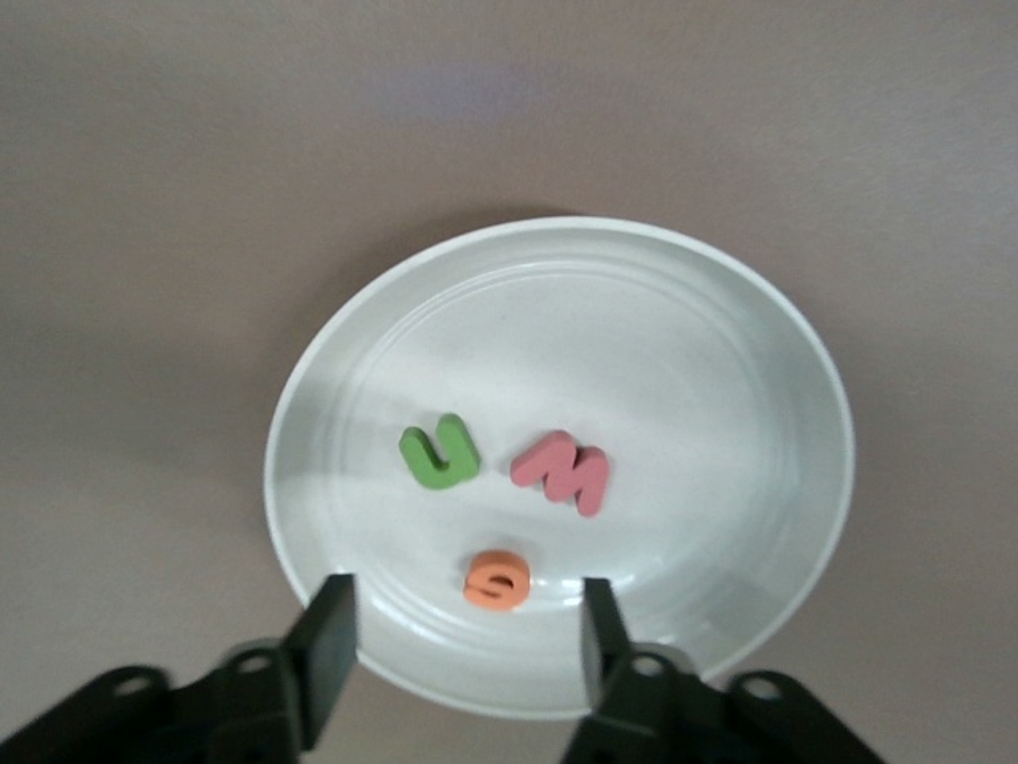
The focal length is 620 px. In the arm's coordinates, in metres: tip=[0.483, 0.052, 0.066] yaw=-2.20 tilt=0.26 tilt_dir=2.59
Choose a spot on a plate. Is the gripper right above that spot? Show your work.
Plate: pixel (621, 335)
Spot straight below the gripper: (477, 475)
Error right in the image ≈ 0.050 m
Error up in the image ≈ 0.054 m
Image right, in the arm's axes = (cos(yaw), sin(yaw)) = (cos(-2.20), sin(-2.20)) = (-0.589, -0.808)
Image up, in the arm's axes = (-sin(yaw), cos(yaw)) = (0.808, -0.589)
Move = error right * image right + error up * image up = 0.050 * (-0.589, -0.808) + 0.054 * (0.808, -0.589) = (0.014, -0.072) m
New position = tip + move = (0.483, 0.052) + (0.014, -0.072) = (0.497, -0.020) m
Distance to move = sqrt(0.014^2 + (-0.072)^2) = 0.073 m
Lined up (within 0.02 m)? 0.073 >= 0.02, so no
